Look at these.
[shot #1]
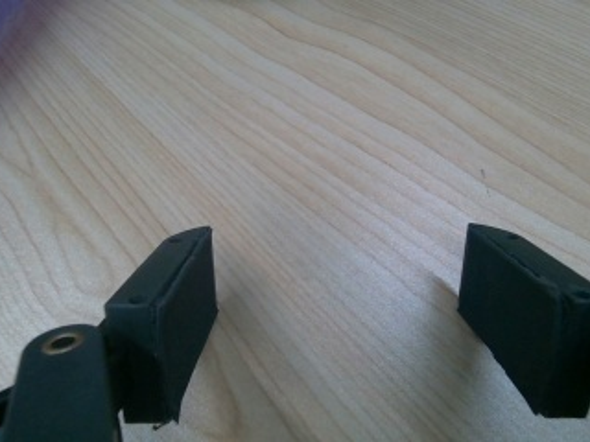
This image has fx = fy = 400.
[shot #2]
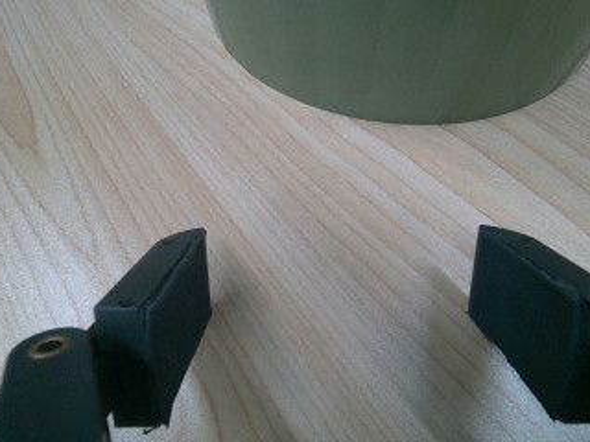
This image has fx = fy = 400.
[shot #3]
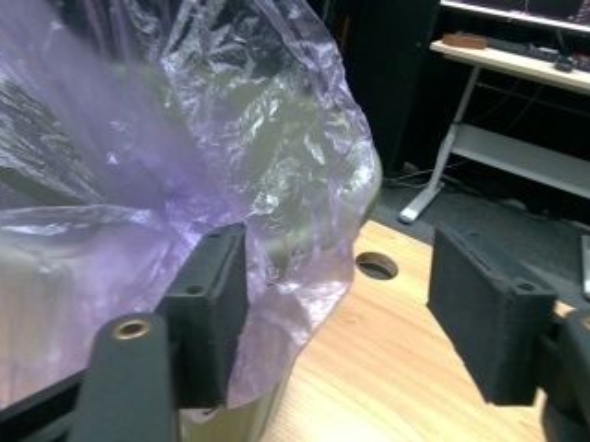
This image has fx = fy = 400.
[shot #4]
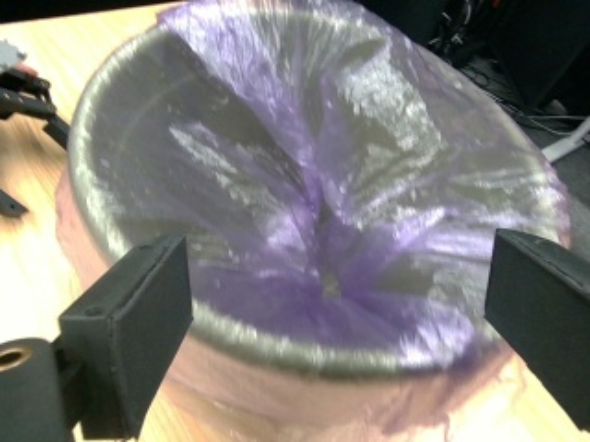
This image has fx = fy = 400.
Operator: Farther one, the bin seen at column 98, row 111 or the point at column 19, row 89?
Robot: the point at column 19, row 89
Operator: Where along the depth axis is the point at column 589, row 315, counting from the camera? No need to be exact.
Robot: about 0.07m
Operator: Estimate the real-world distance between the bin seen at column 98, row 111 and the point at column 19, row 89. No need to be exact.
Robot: about 0.24m
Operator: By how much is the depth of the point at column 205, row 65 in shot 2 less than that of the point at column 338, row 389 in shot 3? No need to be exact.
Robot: 0.16m
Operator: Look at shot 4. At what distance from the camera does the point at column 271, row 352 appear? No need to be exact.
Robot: about 0.13m
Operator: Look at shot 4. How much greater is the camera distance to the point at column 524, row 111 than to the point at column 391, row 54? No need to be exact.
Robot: about 1.40m
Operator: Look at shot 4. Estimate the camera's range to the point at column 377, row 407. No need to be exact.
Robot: about 0.13m
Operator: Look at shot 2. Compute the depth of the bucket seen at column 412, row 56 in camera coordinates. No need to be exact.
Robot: about 0.11m
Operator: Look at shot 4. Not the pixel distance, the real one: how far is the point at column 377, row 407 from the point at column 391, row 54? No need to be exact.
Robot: about 0.20m
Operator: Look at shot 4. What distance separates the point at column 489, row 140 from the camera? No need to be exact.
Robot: about 0.22m
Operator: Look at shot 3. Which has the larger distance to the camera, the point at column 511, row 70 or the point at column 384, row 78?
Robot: the point at column 384, row 78
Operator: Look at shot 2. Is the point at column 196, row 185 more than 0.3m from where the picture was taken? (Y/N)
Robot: N
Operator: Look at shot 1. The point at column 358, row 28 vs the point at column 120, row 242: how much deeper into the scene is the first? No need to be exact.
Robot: about 0.05m
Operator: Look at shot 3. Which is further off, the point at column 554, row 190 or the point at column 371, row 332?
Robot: the point at column 554, row 190
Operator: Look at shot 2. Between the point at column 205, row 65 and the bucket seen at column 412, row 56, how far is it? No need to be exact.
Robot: about 0.08m
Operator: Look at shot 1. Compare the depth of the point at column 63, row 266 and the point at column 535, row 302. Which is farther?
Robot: the point at column 63, row 266
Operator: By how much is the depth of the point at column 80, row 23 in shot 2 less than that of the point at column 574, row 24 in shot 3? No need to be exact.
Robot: 1.30m
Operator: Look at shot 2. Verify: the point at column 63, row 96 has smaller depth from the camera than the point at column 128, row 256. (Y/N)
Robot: N
